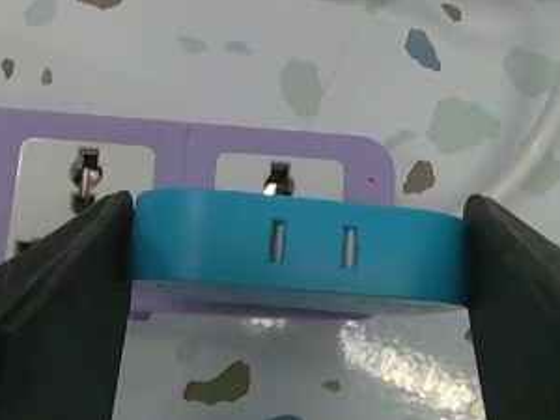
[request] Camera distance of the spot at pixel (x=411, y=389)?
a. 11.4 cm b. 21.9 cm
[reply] b
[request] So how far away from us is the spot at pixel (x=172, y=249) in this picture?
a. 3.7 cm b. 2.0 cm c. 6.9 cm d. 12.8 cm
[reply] d
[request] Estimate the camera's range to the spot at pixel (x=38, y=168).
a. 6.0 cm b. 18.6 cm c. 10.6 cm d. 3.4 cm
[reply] b
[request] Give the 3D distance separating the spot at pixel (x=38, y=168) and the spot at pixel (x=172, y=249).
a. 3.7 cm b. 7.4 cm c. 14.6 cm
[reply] b
